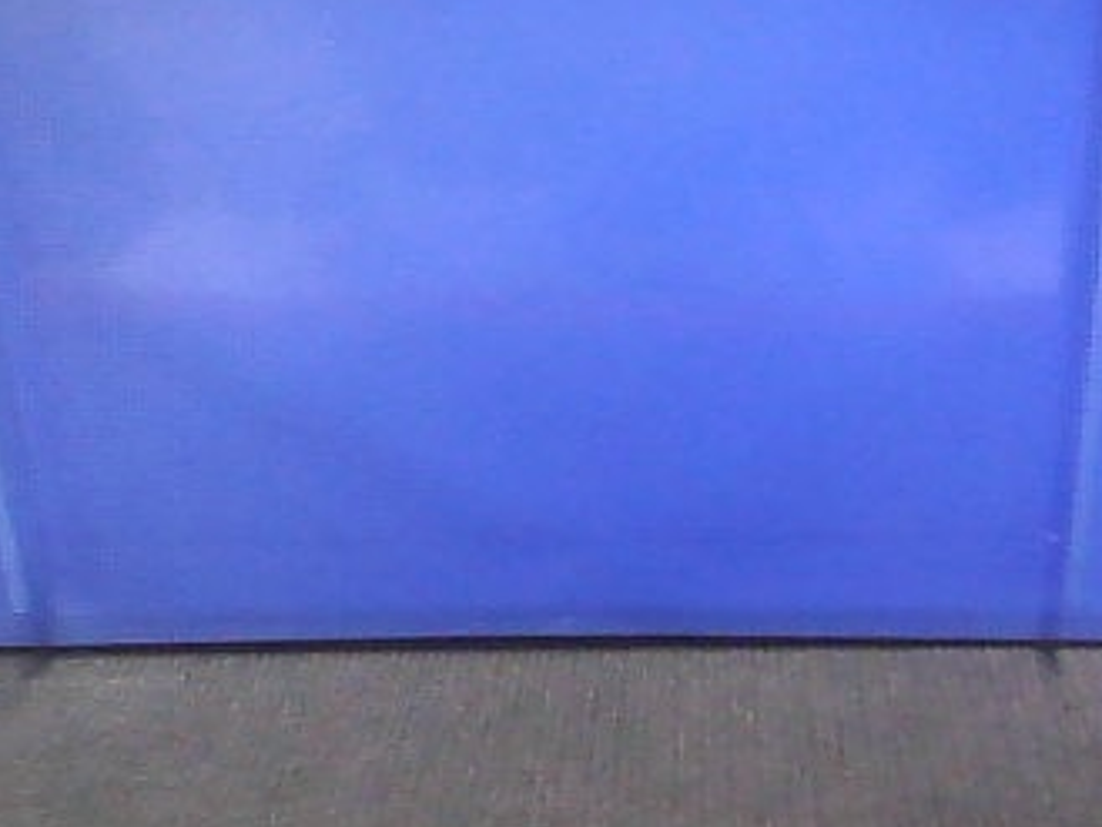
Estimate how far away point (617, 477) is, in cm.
29.9
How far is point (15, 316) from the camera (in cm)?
29.1
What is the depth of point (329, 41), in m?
0.264
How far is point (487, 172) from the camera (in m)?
0.272
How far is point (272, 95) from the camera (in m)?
0.269
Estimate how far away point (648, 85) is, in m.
0.266
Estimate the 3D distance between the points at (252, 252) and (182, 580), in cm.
7.2
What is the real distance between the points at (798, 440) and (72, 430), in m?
0.132
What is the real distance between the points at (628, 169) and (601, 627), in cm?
9.4
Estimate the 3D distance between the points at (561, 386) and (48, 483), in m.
0.098
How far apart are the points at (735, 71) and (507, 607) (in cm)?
11.4
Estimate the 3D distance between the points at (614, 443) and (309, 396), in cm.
5.5
